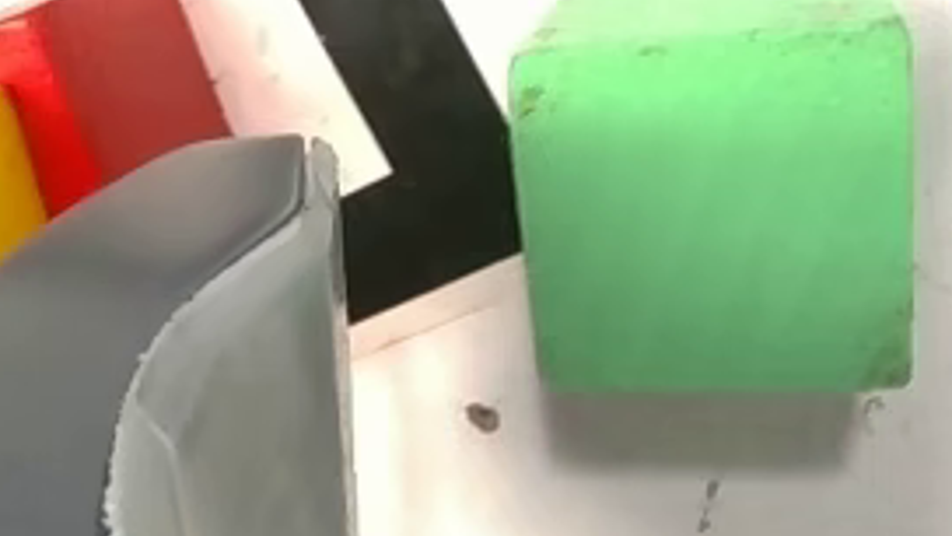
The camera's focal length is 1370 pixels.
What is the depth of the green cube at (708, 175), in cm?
13.5
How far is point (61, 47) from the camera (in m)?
0.160
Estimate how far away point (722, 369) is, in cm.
14.6
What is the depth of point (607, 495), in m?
0.203
